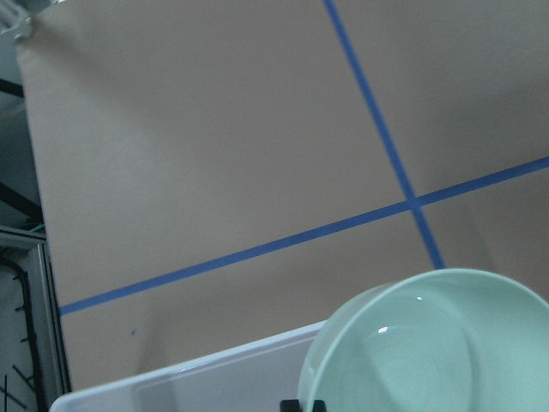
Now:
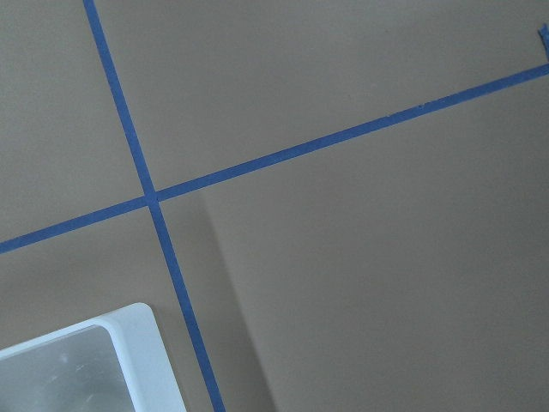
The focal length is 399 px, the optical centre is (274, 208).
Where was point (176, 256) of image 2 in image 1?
[439, 257]
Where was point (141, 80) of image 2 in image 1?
[399, 99]
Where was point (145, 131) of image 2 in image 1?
[404, 143]
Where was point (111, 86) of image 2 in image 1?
[371, 106]
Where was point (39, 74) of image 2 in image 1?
[308, 99]
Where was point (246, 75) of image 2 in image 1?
[500, 91]
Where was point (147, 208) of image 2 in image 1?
[411, 211]
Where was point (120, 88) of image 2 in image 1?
[380, 108]
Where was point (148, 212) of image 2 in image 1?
[412, 214]
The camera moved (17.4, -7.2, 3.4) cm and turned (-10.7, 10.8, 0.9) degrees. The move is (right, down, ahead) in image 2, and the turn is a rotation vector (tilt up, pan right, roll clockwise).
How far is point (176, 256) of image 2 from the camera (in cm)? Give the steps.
Match in image 1: (439, 257)
Lens distortion: small
Without the rotation = (439, 257) rotated by (10.7, -10.8, -0.9) degrees = (356, 179)
Parallax in x = 356 - 176 = 180 px
Pixels from centre = 356 - 274 = 82 px
Depth = (focal length * move right - pixels from centre * move ahead) / parallax = (399 * 17.4 - 82 * 3.4) / 180 = (6942.6 - 278.8) / 180 = 6663.8 / 180 = 37.0 cm
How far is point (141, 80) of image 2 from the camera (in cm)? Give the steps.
Match in image 1: (399, 99)
Lens distortion: small
Without the rotation = (399, 99) rotated by (10.7, -10.8, -0.9) degrees = (323, 18)
Parallax in x = 323 - 141 = 182 px
Pixels from centre = 323 - 274 = 49 px
Depth = (focal length * move right - pixels from centre * move ahead) / parallax = (399 * 17.4 - 49 * 3.4) / 182 = (6942.6 - 166.6) / 182 = 6776 / 182 = 37.2 cm
